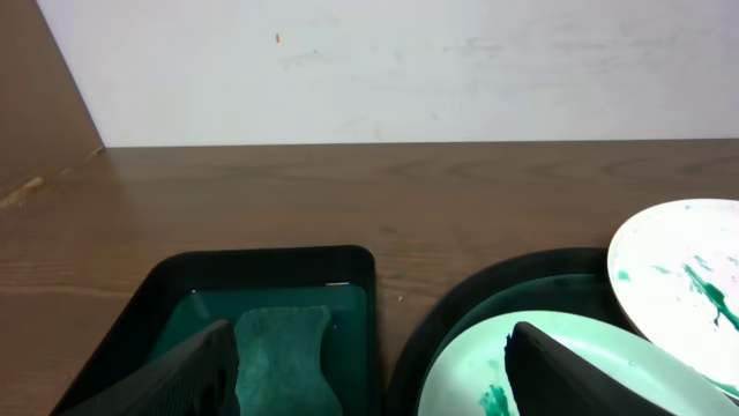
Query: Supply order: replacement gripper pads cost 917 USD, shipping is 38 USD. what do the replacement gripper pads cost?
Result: 917 USD
Query: Distance of the sponge at (283, 347) from the lens?
Result: 0.258m
Query: Say how far the spot at pixel (19, 81) is from the sponge at (283, 347).
Result: 0.585m
Query: Depth of the spot at pixel (66, 280) from the viewer?
Result: 0.375m
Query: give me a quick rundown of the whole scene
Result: Two black containers with green inside sit on a brown wood-look surface, with a pale wall behind. The left one holds a soft-looking green piece, and a pale plate with green marks rests at the rounded one on the right. Another white plate with green smears is at the right edge, and two dark gripper fingers poke in from the bottom.
Query: The spot at pixel (19, 81): more than 0.26m from the lens or not?
Result: Yes
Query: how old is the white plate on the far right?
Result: can't tell from a photo
